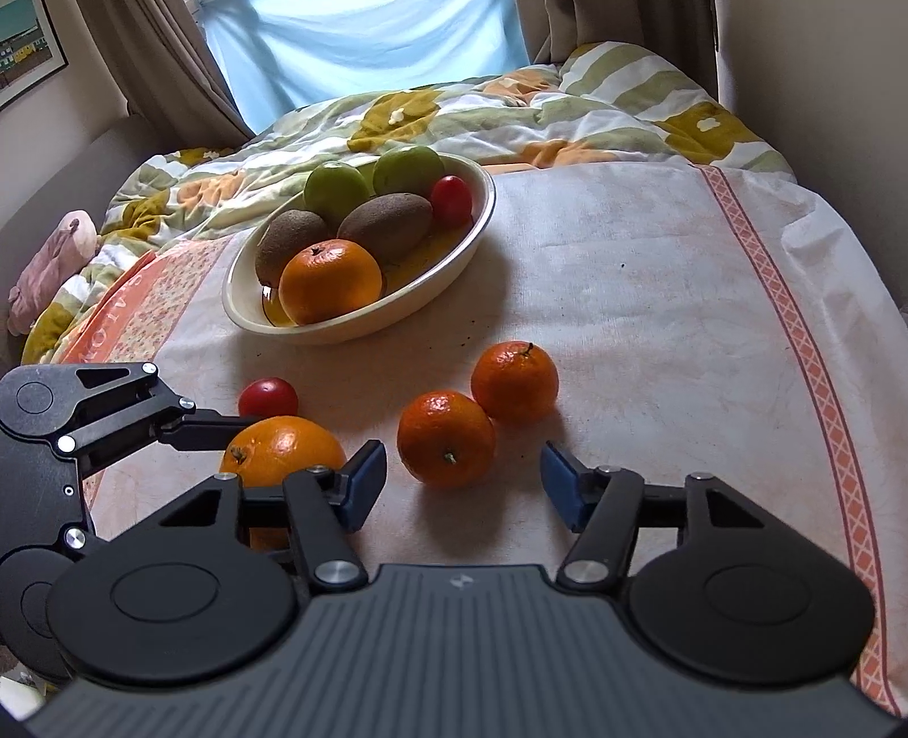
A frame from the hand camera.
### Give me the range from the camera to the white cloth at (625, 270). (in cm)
23.1

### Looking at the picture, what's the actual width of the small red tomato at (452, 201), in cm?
2.7

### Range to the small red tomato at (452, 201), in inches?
10.5

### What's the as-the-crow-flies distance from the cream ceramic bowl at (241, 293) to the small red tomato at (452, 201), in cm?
16.0

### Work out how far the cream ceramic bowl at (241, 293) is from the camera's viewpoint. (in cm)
27.0

